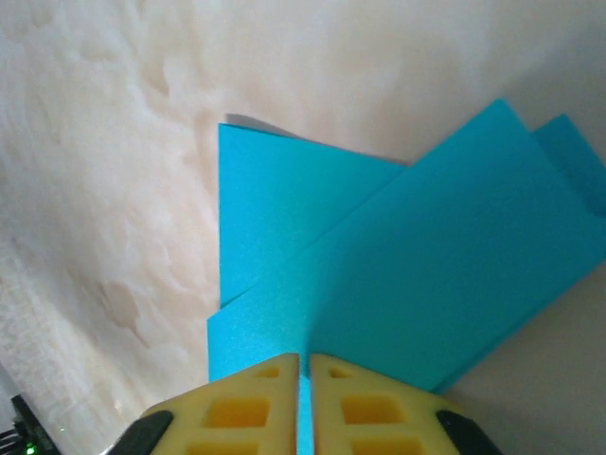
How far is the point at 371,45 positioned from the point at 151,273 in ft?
0.37

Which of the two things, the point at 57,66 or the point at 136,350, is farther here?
the point at 136,350

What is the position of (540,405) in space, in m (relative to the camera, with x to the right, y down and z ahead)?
(0.040, 0.029, 0.062)

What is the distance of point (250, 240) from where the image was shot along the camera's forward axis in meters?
0.09

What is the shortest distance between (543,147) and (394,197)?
24 mm

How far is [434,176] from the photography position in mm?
61

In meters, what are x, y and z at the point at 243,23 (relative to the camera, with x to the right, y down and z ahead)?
(-0.012, -0.043, 0.077)

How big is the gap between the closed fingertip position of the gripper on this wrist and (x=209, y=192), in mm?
53

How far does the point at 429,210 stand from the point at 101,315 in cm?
18.1

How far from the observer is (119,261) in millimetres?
153

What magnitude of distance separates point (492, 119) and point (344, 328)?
5.0 cm

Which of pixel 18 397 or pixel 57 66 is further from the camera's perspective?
pixel 18 397

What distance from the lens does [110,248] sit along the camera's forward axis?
0.16 meters

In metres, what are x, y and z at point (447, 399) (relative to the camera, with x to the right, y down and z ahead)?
(0.028, 0.033, 0.072)

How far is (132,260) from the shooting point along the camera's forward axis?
0.477 feet

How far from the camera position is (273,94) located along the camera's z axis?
78 millimetres

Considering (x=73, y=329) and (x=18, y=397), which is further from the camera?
(x=18, y=397)

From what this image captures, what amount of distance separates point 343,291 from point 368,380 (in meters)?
0.02

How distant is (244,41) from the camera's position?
7.8cm

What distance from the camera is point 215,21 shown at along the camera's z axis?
0.08 m

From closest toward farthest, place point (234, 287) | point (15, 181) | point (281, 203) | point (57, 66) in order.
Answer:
point (281, 203) → point (234, 287) → point (57, 66) → point (15, 181)

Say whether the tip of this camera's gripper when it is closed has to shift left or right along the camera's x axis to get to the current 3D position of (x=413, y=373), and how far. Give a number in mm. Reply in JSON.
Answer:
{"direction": "right", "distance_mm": 21}

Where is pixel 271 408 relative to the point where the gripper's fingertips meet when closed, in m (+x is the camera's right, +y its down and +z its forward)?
(-0.006, -0.004, -0.028)

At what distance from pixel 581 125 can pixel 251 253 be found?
0.234 ft

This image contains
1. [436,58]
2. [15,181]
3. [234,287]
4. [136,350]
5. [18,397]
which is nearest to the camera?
[436,58]

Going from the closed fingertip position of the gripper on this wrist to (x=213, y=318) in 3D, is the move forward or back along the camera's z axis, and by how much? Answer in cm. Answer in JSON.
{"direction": "forward", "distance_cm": 2.1}

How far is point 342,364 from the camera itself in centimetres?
8.3
